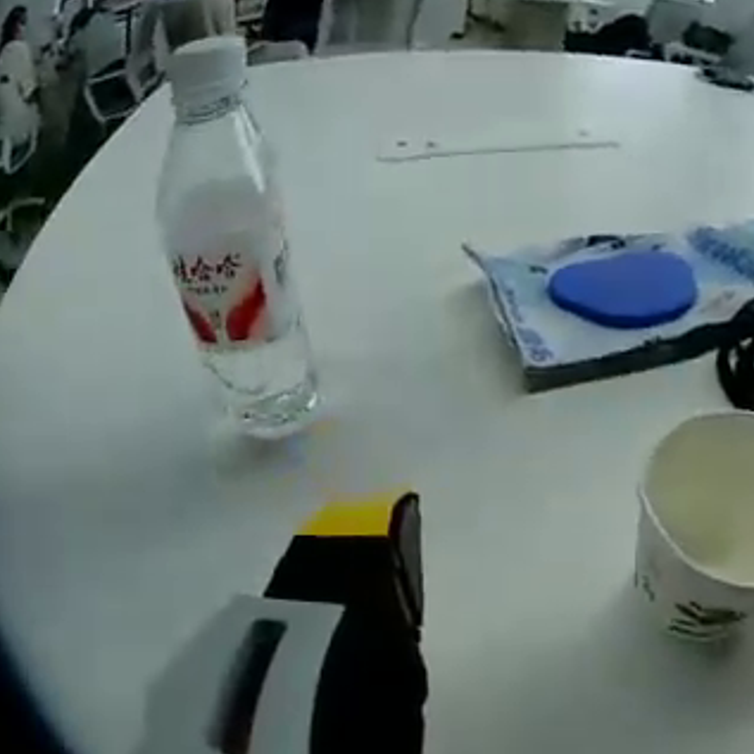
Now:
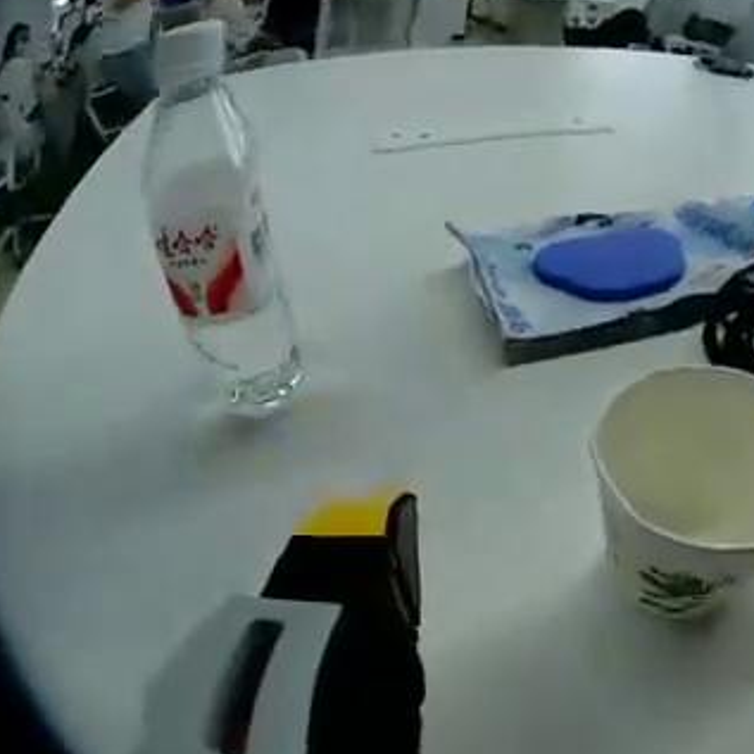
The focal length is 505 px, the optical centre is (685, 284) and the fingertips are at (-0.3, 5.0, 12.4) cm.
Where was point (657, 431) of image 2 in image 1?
[695, 477]
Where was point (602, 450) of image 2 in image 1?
[650, 496]
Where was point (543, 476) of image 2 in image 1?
[563, 503]
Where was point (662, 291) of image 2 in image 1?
[675, 319]
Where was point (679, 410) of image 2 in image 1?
[713, 456]
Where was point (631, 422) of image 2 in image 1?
[672, 468]
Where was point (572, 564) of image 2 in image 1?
[596, 590]
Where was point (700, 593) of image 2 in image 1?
[729, 622]
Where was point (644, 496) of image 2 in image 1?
[685, 536]
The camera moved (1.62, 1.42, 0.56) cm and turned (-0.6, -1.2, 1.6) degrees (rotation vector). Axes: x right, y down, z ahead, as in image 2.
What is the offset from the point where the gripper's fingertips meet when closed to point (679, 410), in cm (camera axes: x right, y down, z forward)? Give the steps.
Match in image 1: (713, 456)
Lens distortion: small
With the camera's turn undone = (713, 456) rotated by (0.6, 1.2, -1.6) degrees = (728, 449)
Parallax in x = 728 - 679 = 49 px
Pixels from centre = 728 - 685 = 43 px
Depth = (focal length * move right - pixels from centre * move ahead) / parallax = (505 * 1.62 - 43 * 0.56) / 49 = (818.1 - 24.08) / 49 = 794.02 / 49 = 16.2 cm
Right of the camera = (x - centre x) * depth / focal length = (679 - 685) * 16.2 / 505 = -0.2 cm
Down from the camera = (y - centre y) * depth / focal length = (410 - 284) * 16.2 / 505 = 4.0 cm
Offset = (right, down, depth) - fingertips = (-0.2, 4.0, 16.2) - (-0.3, 5.0, 12.4) = (0.1, -1.0, 3.8) cm
Between the fingers? no
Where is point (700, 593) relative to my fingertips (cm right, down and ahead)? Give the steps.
Match in image 1: (729, 622)
Lens distortion: too large to triangulate
Estimated depth: about 13.9 cm
Right of the camera: about 0.5 cm
Down from the camera: about 9.8 cm
Offset = (right, down, depth) - fingertips = (0.5, 9.8, 13.9) - (-0.3, 5.0, 12.4) = (0.8, 4.8, 1.5) cm
Between the fingers? no
